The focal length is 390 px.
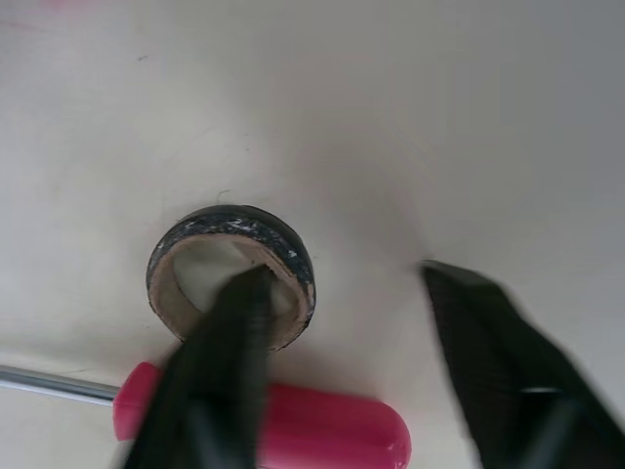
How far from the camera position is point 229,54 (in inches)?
3.21

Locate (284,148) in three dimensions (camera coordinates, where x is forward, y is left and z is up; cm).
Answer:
(9.1, 0.7, 2.1)

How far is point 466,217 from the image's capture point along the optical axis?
0.314 ft

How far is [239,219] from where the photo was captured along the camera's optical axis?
3.28 inches

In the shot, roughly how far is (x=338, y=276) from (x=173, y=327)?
0.044 metres

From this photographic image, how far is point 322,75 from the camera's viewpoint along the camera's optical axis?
8.3 centimetres

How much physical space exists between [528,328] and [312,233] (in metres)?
0.053

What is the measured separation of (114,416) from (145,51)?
0.088 meters

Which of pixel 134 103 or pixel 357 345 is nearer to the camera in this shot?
pixel 134 103

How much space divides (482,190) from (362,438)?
0.237ft

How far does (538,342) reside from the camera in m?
0.066

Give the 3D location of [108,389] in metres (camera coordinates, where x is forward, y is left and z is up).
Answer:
(0.127, 0.067, -0.050)

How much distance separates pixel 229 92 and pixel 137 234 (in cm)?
4.6

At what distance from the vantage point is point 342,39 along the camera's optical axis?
3.14 inches

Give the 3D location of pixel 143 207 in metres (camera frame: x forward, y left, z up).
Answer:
(0.100, 0.044, 0.008)

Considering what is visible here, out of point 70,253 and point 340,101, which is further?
point 70,253

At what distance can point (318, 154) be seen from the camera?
0.092m

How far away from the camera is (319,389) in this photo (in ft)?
0.404

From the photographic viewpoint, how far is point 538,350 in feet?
0.214

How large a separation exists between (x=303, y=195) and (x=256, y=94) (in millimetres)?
26
